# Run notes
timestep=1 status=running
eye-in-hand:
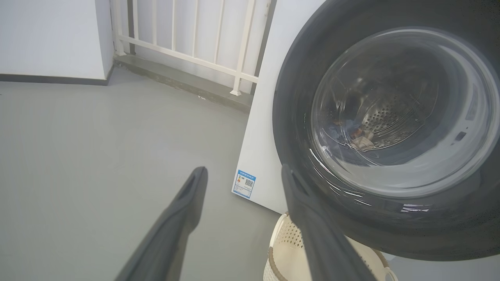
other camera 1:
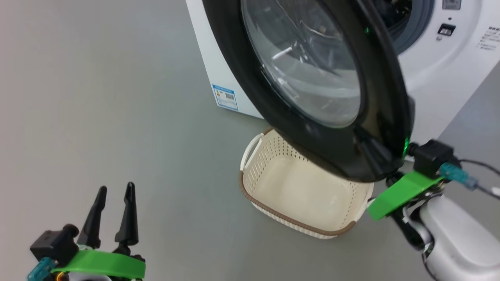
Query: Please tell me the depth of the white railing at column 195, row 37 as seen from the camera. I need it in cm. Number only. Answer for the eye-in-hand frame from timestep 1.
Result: 117.6
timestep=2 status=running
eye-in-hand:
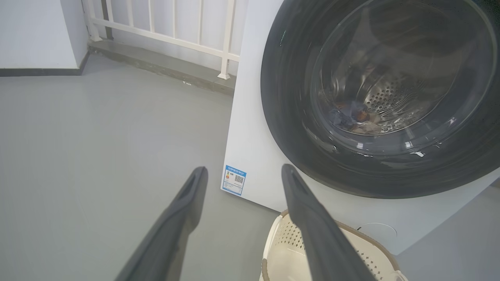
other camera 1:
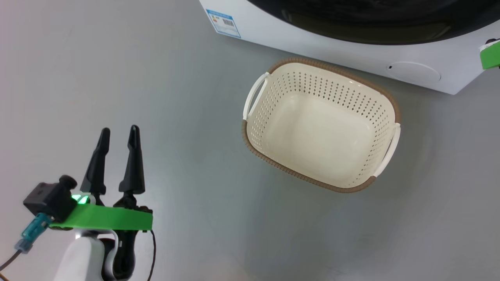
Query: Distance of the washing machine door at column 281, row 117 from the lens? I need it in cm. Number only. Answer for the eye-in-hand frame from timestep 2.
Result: 38.8
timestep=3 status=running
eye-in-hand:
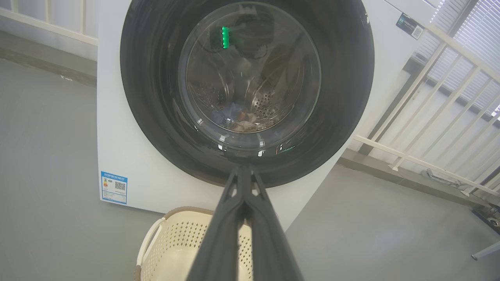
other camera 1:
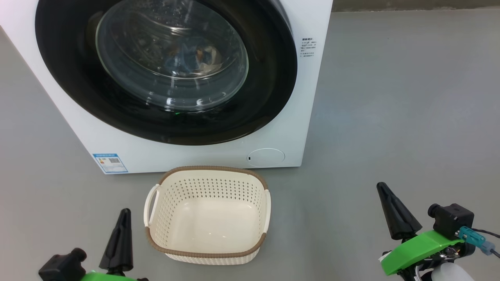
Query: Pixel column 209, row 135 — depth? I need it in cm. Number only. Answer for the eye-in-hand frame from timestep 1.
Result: 97.4
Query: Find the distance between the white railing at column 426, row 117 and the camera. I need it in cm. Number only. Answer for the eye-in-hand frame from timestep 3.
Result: 120.8
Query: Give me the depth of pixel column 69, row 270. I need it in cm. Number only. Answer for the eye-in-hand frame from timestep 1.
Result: 38.9
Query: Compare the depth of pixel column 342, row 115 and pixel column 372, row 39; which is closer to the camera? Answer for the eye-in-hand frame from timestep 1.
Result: pixel column 372, row 39
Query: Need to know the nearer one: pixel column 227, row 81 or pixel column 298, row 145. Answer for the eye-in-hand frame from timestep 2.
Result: pixel column 298, row 145
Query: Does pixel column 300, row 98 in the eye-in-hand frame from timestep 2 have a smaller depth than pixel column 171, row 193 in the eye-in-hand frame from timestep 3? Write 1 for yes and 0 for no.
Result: 1
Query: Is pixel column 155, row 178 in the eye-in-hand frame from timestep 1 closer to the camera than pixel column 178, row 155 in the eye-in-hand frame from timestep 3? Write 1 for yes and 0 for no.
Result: 0
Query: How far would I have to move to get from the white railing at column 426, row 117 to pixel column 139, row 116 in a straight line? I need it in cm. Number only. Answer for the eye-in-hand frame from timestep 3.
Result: 161.0
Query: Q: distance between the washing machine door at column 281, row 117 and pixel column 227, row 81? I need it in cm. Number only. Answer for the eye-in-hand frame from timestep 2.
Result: 84.5
